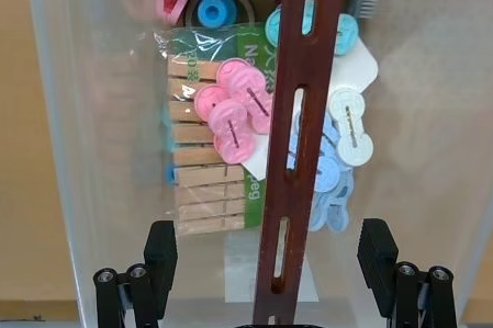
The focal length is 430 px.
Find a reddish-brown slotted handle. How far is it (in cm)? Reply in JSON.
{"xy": [304, 59], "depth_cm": 14.0}
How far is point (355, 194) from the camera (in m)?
0.342
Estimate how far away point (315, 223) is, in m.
0.322
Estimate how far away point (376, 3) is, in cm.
28.3
